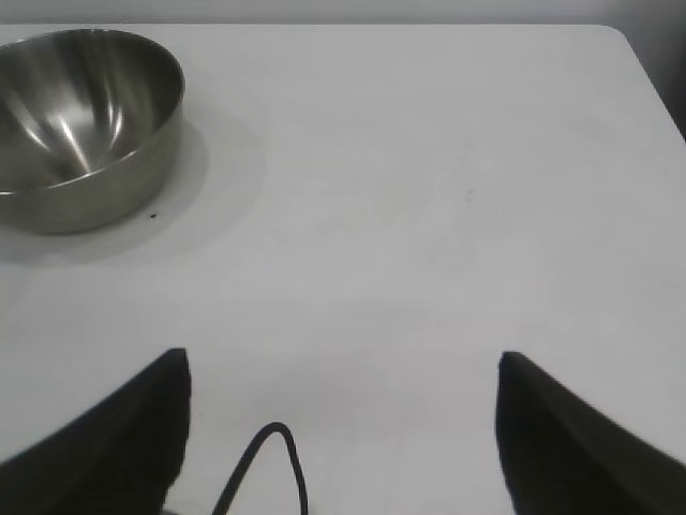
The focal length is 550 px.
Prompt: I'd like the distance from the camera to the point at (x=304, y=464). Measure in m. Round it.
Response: Close to 0.31m.

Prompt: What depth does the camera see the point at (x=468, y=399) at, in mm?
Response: Roughly 337mm.

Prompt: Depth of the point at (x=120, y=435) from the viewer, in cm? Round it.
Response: It's about 9cm away.

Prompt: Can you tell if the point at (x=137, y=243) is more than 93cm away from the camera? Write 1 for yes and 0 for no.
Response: 0

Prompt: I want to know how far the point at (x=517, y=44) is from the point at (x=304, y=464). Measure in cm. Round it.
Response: Somewhere around 50cm.

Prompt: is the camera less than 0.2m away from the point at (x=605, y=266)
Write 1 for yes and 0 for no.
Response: 0

